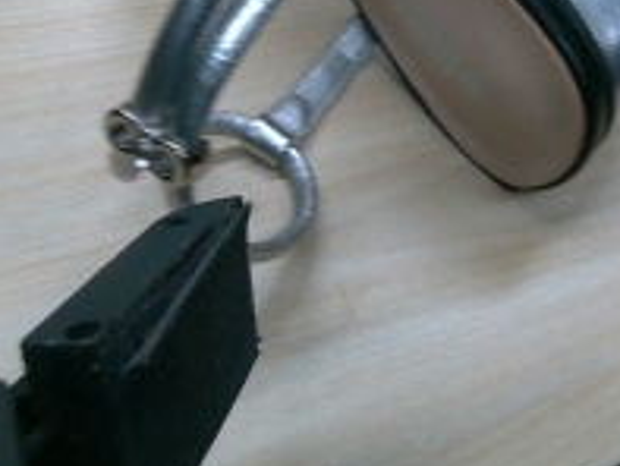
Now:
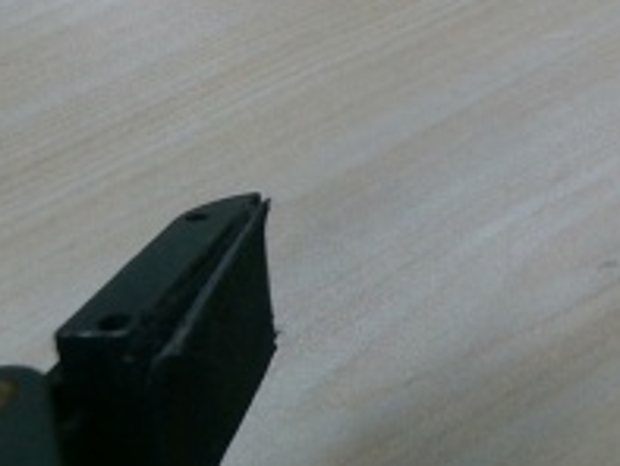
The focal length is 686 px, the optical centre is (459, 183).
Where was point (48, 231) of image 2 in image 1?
[94, 70]
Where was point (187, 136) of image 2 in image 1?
hidden
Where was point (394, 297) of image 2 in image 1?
[387, 185]
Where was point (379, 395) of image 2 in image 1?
[361, 254]
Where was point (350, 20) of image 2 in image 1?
out of view
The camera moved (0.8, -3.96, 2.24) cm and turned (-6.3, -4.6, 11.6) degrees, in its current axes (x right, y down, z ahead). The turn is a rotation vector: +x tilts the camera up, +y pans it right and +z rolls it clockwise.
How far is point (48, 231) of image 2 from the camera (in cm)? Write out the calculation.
In image 1: (94, 70)
Lens distortion: small
With the camera's turn undone = (94, 70) rotated by (6.3, 4.6, -11.6) degrees = (134, 67)
Parallax in y = 67 - 231 = -164 px
Pixels from centre = 67 - 183 = -116 px
Depth = (focal length * move down - pixels from centre * move ahead) / parallax = (686 * (-3.96) - (-116) * 2.24) / (-164) = (-2716.56 - (-259.84)) / (-164) = -2456.72 / (-164) = 15.0 cm
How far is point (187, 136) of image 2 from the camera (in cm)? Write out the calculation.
In image 1: hidden, so can't triangulate
Depth by eye: about 16.2 cm
